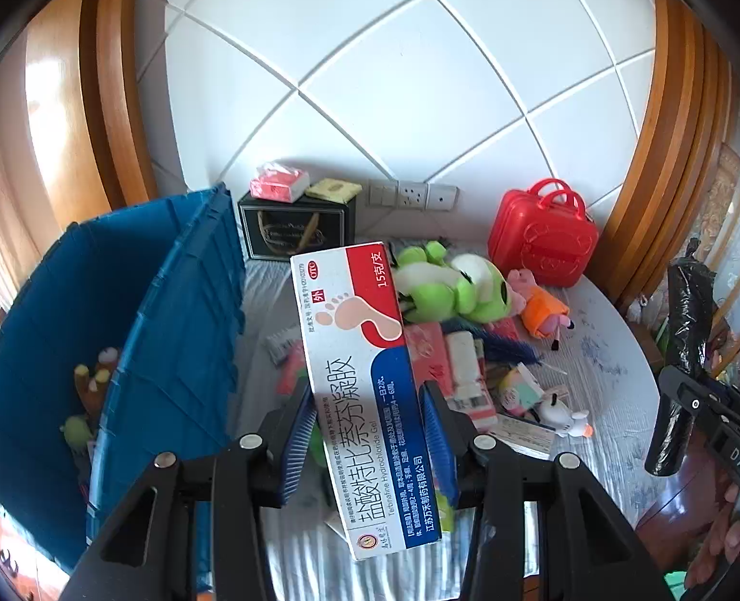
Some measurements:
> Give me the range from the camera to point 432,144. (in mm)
~690 millimeters
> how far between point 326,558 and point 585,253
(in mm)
~905 millimeters
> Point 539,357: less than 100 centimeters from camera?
Yep
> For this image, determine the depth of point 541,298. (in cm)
~60.9 centimeters
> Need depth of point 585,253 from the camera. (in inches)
~25.8 inches
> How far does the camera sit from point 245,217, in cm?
~66.8 centimeters
